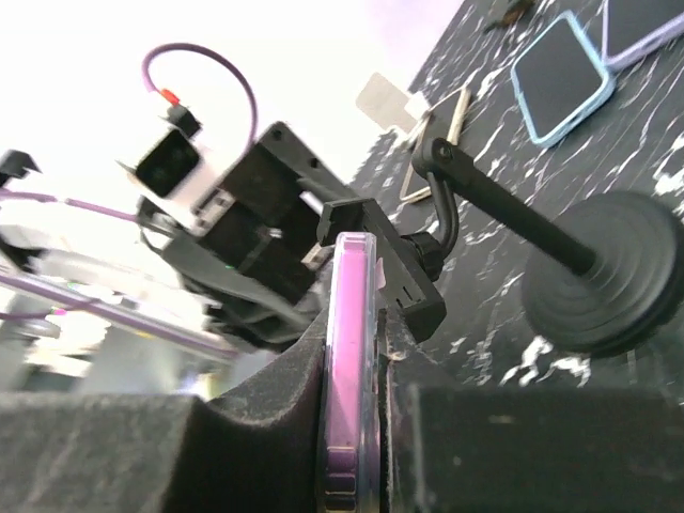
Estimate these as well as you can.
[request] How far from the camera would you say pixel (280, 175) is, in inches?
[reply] Roughly 13.4 in.
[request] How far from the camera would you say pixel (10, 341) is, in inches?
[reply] Roughly 39.4 in.
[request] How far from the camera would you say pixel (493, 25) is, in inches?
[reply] Roughly 22.4 in.
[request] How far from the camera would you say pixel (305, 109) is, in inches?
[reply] Roughly 32.3 in.
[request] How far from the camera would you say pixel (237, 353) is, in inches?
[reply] Roughly 38.4 in.
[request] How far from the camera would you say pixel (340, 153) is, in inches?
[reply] Roughly 33.7 in.
